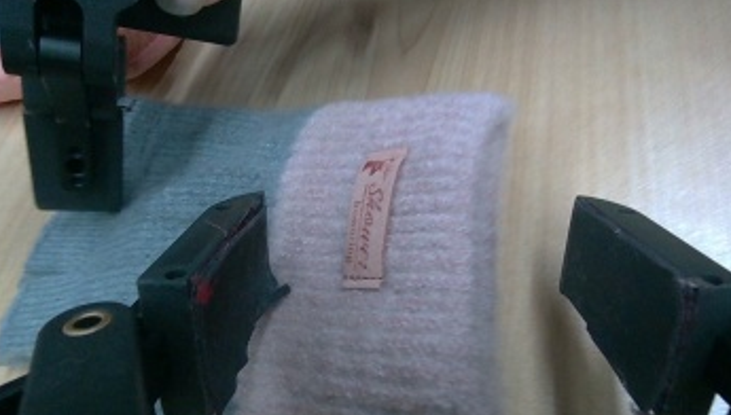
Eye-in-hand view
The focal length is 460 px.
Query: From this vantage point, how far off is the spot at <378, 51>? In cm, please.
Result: 17.7 centimeters
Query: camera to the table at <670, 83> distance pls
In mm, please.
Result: 131 millimeters
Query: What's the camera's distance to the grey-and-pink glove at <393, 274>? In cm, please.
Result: 10.6 centimeters
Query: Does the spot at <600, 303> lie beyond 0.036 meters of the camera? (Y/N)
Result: Y
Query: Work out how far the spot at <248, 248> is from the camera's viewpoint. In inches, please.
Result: 3.4 inches
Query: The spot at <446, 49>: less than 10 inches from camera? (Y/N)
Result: Y
